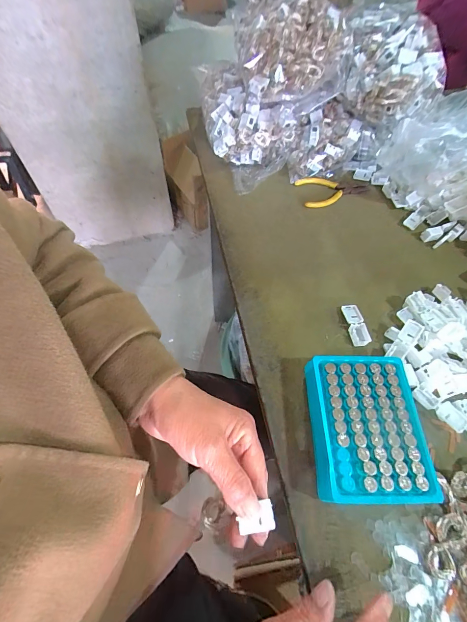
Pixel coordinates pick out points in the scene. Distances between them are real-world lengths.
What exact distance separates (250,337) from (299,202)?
0.247m

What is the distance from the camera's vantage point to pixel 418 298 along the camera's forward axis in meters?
0.385

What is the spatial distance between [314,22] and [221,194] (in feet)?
0.767

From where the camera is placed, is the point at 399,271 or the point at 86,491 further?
the point at 399,271

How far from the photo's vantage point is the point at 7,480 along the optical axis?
0.560 ft

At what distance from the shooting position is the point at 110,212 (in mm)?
1204

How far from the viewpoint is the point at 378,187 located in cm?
50.9

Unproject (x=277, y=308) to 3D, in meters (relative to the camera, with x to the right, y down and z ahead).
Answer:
(0.055, -0.003, 0.392)

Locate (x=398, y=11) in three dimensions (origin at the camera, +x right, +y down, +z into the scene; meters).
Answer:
(0.239, -0.433, 0.453)

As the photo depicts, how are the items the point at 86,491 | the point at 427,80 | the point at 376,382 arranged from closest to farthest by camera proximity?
1. the point at 86,491
2. the point at 376,382
3. the point at 427,80

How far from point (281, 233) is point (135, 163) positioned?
81.0 cm

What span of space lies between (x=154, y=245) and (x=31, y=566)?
125.6 centimetres

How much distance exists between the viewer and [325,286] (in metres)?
0.408

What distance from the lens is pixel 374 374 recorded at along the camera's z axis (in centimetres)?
31.8

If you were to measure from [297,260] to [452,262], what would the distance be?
0.729 feet

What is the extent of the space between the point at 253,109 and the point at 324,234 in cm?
21.3

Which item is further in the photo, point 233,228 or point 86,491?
point 233,228

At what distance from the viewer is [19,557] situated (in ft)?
0.485

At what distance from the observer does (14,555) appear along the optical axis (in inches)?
5.80

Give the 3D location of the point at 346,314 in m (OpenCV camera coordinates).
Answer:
(0.140, 0.005, 0.387)

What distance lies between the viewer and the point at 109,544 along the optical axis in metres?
0.191

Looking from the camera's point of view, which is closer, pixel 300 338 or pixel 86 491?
pixel 86 491

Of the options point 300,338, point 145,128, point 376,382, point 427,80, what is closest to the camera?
point 376,382
